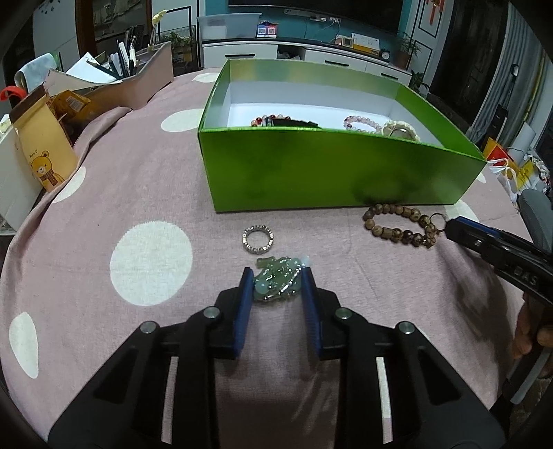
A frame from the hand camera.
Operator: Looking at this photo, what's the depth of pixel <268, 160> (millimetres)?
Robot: 125 millimetres
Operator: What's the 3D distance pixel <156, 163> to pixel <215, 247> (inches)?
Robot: 4.9 inches
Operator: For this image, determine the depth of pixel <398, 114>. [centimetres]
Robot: 27.9 centimetres
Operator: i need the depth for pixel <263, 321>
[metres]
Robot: 0.118 metres
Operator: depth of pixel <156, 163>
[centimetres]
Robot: 19.3 centimetres
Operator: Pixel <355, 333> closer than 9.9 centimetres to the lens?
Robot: yes
